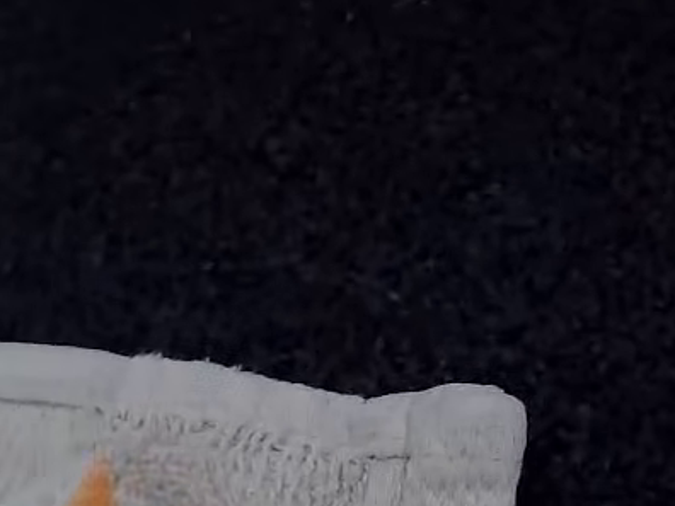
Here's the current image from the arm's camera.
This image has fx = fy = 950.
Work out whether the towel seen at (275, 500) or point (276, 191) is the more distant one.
Point (276, 191)

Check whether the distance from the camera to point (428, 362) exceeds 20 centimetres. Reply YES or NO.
NO

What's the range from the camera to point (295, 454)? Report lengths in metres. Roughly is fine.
0.12 metres

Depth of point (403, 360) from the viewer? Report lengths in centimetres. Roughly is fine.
13 centimetres

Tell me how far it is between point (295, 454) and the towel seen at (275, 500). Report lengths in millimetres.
7 millimetres

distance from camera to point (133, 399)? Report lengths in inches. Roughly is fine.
5 inches

